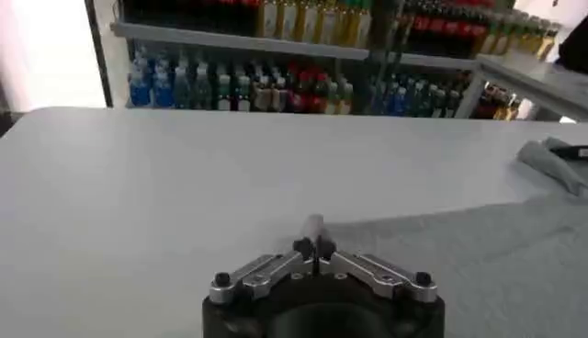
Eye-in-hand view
**I want to know how far the spot at (122, 100) is from the camera.
(A) 1120 mm
(B) 345 mm
(C) 622 mm**
(A) 1120 mm

**Need depth of the spot at (482, 213) from the camera.
(A) 471 mm
(B) 1124 mm
(C) 304 mm
(D) 727 mm**
(C) 304 mm

**Who is nearer to the camera, the spot at (167, 115) or the shirt at (479, 253)?
(A) the shirt at (479, 253)
(B) the spot at (167, 115)**
(A) the shirt at (479, 253)

**Please compute the straight-line distance between the spot at (417, 112) and the shirt at (479, 253).
(A) 5091 mm
(B) 2554 mm
(C) 1281 mm**
(C) 1281 mm

